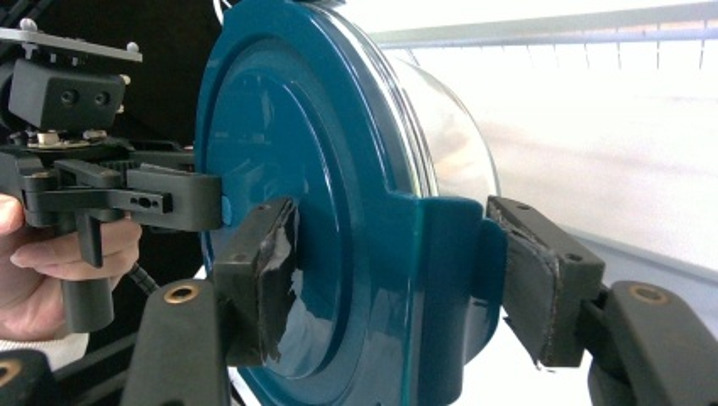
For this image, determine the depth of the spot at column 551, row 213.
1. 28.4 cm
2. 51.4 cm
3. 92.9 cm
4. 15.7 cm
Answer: 1
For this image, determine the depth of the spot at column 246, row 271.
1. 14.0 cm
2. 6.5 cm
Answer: 2
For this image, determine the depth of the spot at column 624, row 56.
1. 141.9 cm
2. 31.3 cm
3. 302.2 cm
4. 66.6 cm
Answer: 2
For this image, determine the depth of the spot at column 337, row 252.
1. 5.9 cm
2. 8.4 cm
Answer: 2
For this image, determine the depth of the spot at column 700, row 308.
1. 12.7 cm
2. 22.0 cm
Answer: 2
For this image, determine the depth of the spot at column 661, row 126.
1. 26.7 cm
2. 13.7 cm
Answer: 1
